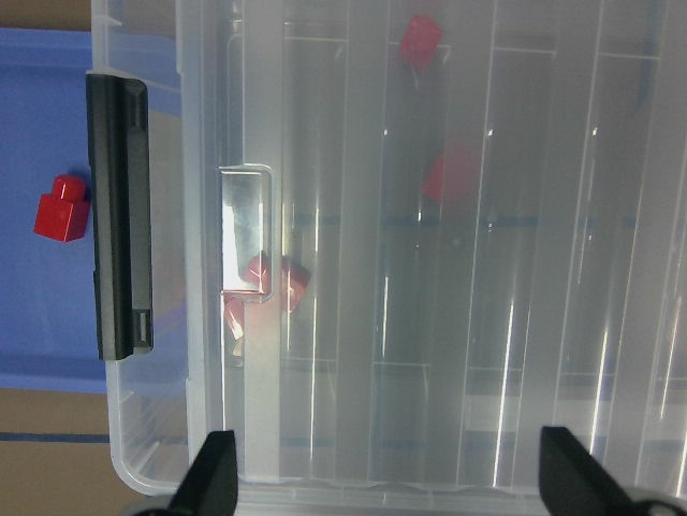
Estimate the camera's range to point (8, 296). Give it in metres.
0.495 metres

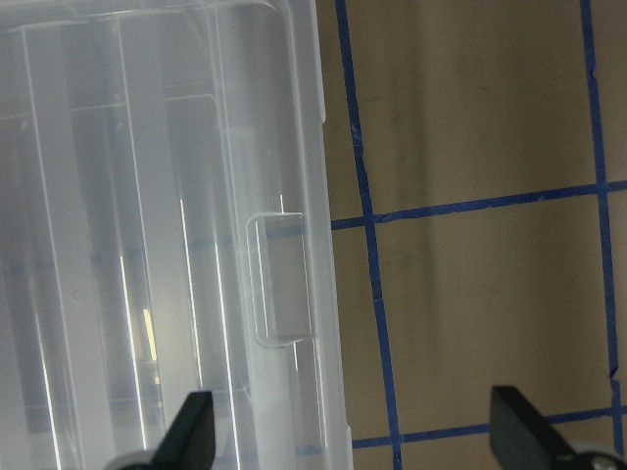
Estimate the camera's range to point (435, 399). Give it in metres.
0.487 metres

